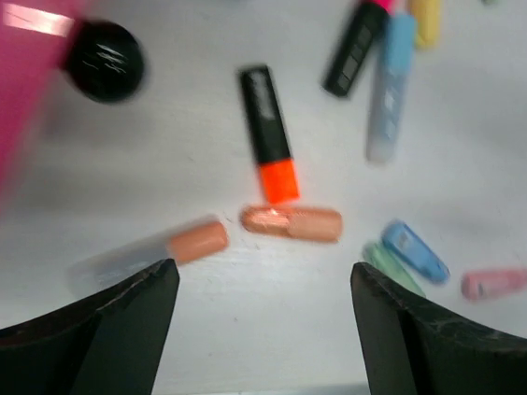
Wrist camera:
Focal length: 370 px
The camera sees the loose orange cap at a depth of 29 centimeters.
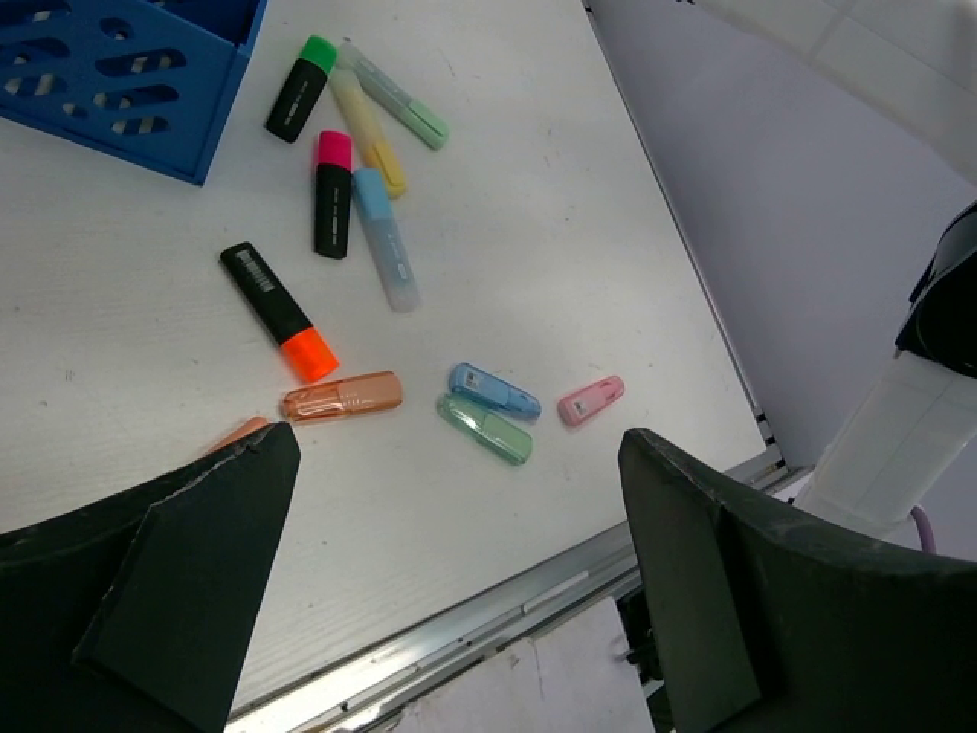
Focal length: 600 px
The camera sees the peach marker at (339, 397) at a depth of 40 centimeters.
